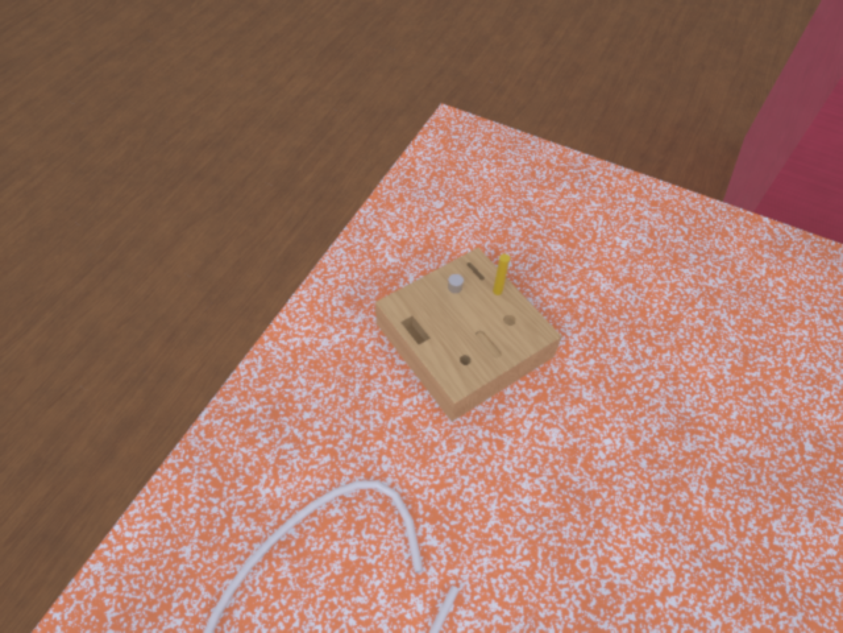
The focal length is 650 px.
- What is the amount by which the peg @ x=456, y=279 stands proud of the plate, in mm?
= 9
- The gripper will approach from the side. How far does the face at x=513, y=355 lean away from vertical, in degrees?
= 89
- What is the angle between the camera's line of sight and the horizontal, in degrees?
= 56
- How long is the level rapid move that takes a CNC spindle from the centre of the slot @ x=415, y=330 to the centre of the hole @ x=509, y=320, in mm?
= 69
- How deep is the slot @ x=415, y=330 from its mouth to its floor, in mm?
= 12
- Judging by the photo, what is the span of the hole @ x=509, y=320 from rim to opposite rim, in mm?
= 9
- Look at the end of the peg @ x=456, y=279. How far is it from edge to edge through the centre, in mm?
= 11
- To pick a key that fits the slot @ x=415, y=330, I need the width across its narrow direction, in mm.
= 10
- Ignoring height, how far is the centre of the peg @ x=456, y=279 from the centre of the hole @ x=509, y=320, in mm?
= 48
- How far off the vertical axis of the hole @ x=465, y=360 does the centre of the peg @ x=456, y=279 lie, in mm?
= 63
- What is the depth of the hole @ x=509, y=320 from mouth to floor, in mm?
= 5
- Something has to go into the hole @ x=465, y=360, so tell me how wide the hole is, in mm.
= 8
